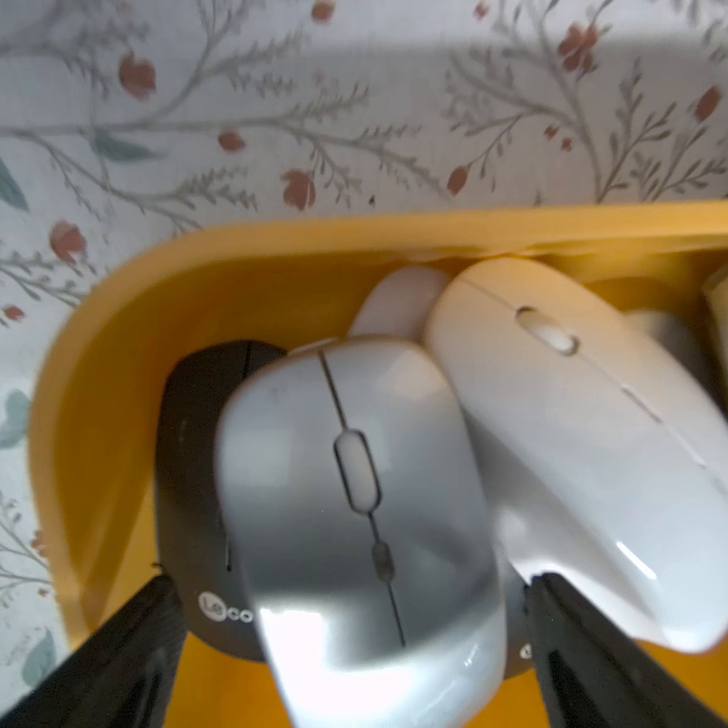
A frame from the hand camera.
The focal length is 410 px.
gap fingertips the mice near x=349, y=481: 1.2 in
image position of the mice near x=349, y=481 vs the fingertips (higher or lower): higher
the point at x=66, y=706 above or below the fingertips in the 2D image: below
